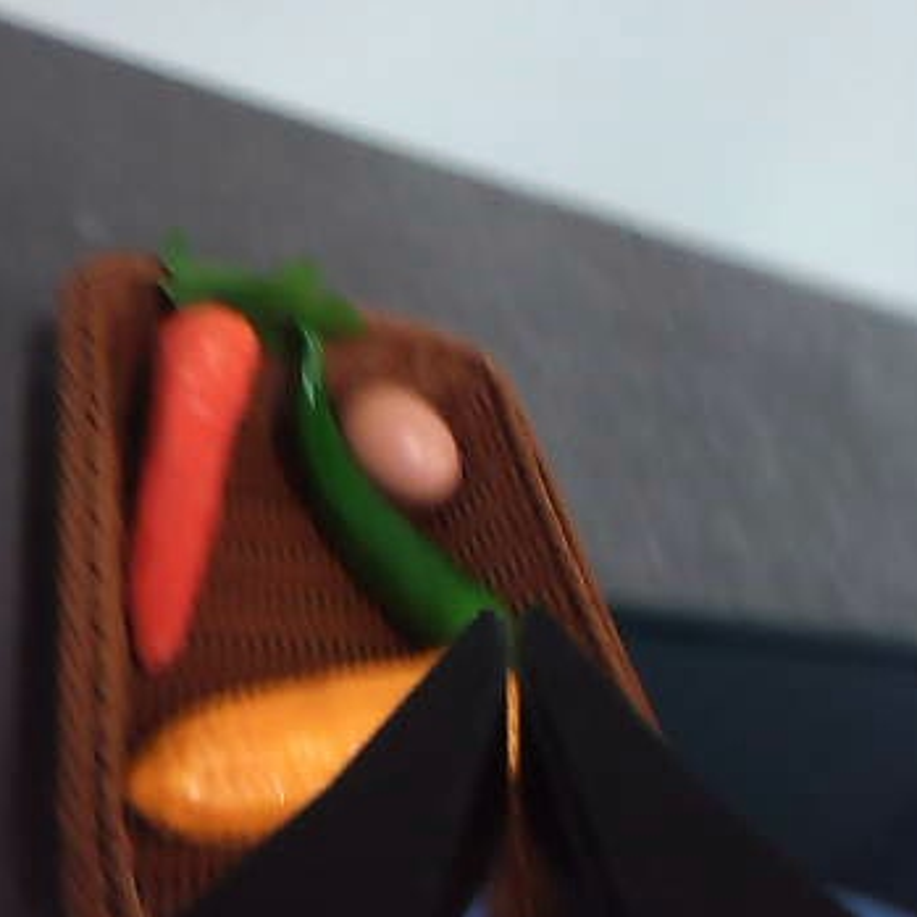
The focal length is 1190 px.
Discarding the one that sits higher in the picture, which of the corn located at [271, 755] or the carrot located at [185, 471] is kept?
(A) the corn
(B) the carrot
A
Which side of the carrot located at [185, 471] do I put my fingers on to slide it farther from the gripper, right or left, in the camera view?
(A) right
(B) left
A
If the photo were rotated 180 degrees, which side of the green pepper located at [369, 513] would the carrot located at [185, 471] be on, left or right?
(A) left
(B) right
B
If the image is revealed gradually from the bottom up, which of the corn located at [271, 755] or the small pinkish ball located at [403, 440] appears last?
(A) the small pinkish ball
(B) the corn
A
